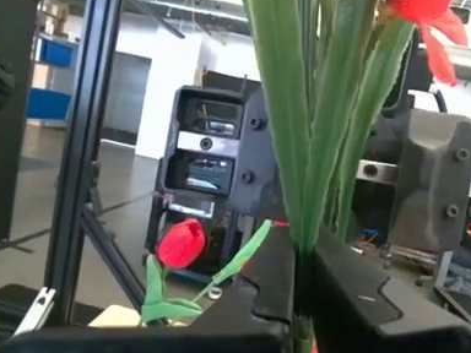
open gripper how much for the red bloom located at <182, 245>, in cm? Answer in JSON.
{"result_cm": 3.0}

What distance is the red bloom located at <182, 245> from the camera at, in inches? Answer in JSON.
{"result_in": 12.5}

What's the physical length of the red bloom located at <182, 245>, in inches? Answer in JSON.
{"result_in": 1.7}

